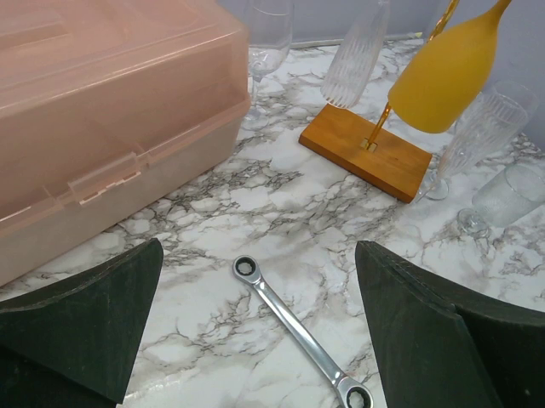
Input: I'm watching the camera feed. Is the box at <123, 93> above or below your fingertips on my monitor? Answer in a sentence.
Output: In the photo, the box at <123, 93> is above the fingertips.
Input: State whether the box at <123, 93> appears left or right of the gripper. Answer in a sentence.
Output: In this image, the box at <123, 93> sits on the gripper's left.
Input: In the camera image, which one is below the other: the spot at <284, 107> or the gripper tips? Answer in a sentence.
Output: The gripper tips appear below the spot at <284, 107> in the camera image.
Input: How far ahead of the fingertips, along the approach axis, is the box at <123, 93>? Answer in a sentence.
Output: Along the gripper's pointing direction, the box at <123, 93> lies ahead of the fingertips by 7.6 in.
